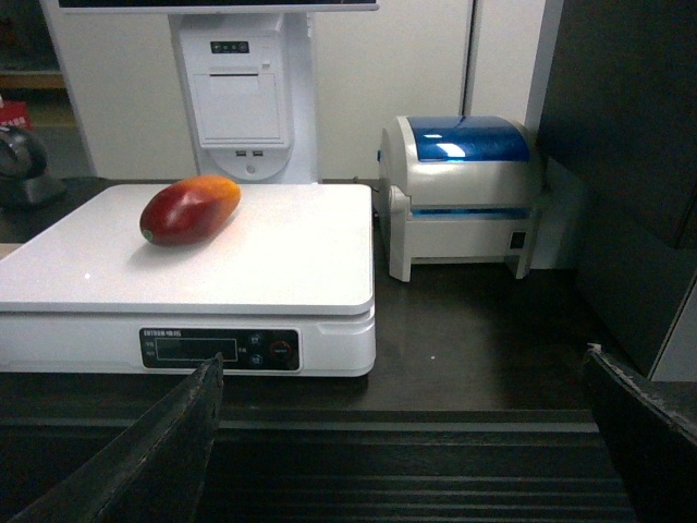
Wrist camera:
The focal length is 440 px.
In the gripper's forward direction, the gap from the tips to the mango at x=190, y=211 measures 11.6 inches.
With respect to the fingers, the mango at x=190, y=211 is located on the left.
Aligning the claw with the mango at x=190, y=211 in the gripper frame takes 6.6 inches left and 3.3 inches down.
